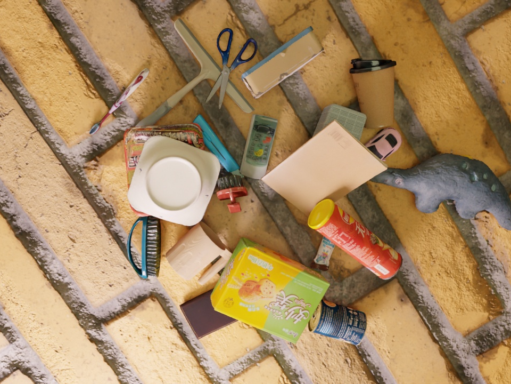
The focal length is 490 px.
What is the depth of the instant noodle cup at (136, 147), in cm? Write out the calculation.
Opposite edges: (123, 148), (204, 148)
Physical span parallel to the image plane ≈ 17.0 cm
Apparent span = 204 - 123 = 81 px
Distance = focal length · physical span / apparent span = 490 · 17.0 / 81 = 102.8 cm
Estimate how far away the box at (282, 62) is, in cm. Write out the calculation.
Opposite edges: (247, 87), (317, 38)
Physical span parallel to the image plane ≈ 17.5 cm
Apparent span = √((317 - 247)² + (87 - 38)²) = 85 px
Distance = focal length · physical span / apparent span = 490 · 17.5 / 85 = 100.9 cm
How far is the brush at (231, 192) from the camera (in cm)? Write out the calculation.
Opposite edges: (231, 173), (231, 213)
Physical span parallel to the image plane ≈ 8.2 cm
Apparent span = 213 - 173 = 40 px
Distance = focal length · physical span / apparent span = 490 · 8.2 / 40 = 100.4 cm
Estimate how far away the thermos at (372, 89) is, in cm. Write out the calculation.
Opposite edges: (373, 59), (370, 128)
Physical span parallel to the image plane ≈ 14.2 cm
Apparent span = √((373 - 370)² + (128 - 59)²) = 69 px
Distance = focal length · physical span / apparent span = 490 · 14.2 / 69 = 100.8 cm
